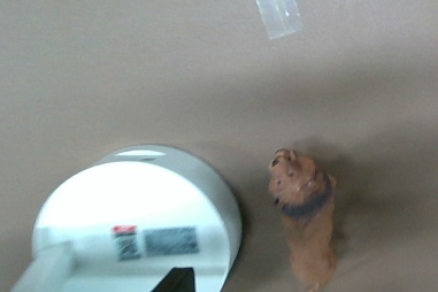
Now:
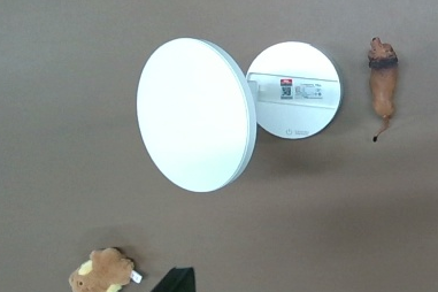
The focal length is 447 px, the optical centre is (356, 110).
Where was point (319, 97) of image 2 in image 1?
[192, 250]
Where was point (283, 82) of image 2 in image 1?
[118, 231]
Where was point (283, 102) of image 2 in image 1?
[123, 271]
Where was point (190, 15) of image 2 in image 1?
out of view
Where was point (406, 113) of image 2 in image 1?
[358, 246]
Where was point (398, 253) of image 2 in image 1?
out of view
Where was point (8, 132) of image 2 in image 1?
out of view
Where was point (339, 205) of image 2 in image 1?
out of view
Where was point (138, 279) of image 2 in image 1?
out of view
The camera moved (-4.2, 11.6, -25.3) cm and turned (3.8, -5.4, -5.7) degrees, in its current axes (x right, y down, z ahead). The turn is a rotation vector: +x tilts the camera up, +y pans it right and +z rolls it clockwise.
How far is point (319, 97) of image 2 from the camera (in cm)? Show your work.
In image 1: (192, 250)
Lens distortion: small
Without the rotation = (192, 250) rotated by (-3.8, 5.4, 5.7) degrees = (221, 263)
Shift in y = 263 − 97 = 166 px
Pixels from centre = 263 − 110 = 153 px
Depth = (focal length × move down − pixels from centre × move ahead) ÷ shift = (447 × 11.6 − 153 × (-25.3)) ÷ 166 = (5185.2 − (-3870.9)) ÷ 166 = 9056.1 ÷ 166 = 54.6 cm
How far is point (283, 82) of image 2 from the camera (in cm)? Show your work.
In image 1: (118, 231)
Lens distortion: small
Without the rotation = (118, 231) rotated by (-3.8, 5.4, 5.7) degrees = (154, 235)
Shift in y = 235 − 82 = 153 px
Pixels from centre = 235 − 110 = 125 px
Depth = (focal length × move down − pixels from centre × move ahead) ÷ shift = (447 × 11.6 − 125 × (-25.3)) ÷ 153 = (5185.2 − (-3162.5)) ÷ 153 = 8347.7 ÷ 153 = 54.6 cm
